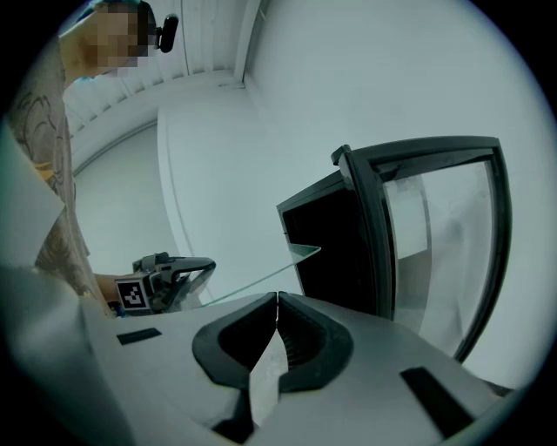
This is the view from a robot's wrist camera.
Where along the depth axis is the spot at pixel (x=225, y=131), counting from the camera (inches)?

Roughly 39.8 inches.

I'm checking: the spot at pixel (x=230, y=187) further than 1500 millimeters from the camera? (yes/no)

No.

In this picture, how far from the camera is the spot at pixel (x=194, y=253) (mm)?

Roughly 893 millimeters.

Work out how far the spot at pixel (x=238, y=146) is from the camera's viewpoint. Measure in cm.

Roughly 104.2 centimeters.

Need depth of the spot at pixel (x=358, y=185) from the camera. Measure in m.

Roughly 0.129 meters.

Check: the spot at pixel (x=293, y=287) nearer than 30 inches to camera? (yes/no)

No.

